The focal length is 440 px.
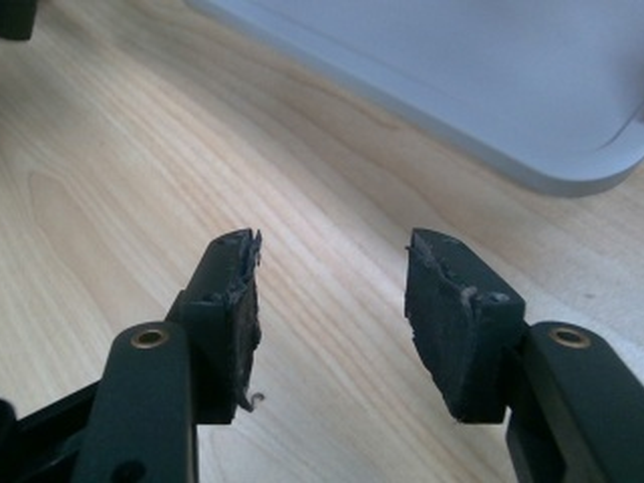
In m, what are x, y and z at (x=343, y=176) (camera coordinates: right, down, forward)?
(0.008, -0.026, 0.173)

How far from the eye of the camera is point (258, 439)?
0.493ft

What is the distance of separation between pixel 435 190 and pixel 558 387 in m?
0.107

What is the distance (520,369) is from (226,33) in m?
0.208

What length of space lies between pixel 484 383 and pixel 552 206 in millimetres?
92

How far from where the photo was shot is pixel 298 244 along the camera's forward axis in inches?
6.65

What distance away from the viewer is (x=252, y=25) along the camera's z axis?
0.201 metres

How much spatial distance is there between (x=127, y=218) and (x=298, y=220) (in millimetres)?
85

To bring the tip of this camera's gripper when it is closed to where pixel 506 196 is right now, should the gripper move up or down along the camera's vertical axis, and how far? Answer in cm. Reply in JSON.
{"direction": "up", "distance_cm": 2.2}

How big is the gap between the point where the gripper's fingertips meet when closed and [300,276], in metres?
0.053

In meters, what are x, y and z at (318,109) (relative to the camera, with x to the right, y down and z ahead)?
(-0.002, -0.056, 0.186)

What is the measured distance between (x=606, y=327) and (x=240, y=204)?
134mm

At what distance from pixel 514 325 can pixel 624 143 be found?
9.7cm

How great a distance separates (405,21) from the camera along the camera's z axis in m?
0.177

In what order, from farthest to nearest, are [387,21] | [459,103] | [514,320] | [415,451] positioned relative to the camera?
[387,21]
[459,103]
[415,451]
[514,320]

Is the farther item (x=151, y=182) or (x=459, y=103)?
(x=151, y=182)

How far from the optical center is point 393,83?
167 mm

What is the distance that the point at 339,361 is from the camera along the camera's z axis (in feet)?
0.495

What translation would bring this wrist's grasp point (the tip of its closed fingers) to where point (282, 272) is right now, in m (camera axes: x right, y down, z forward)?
(-0.017, 0.006, 0.055)

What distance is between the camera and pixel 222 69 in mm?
210

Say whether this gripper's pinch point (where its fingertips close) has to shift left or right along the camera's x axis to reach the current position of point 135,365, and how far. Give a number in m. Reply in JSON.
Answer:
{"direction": "left", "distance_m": 0.030}

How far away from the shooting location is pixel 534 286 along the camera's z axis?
14.1 centimetres

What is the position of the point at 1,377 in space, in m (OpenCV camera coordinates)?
(-0.147, 0.062, 0.191)

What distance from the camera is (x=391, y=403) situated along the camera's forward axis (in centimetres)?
14.2

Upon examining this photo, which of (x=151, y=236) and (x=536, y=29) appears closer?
(x=536, y=29)

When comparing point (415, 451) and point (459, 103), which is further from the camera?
point (459, 103)

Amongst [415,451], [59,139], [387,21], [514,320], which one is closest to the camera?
[514,320]
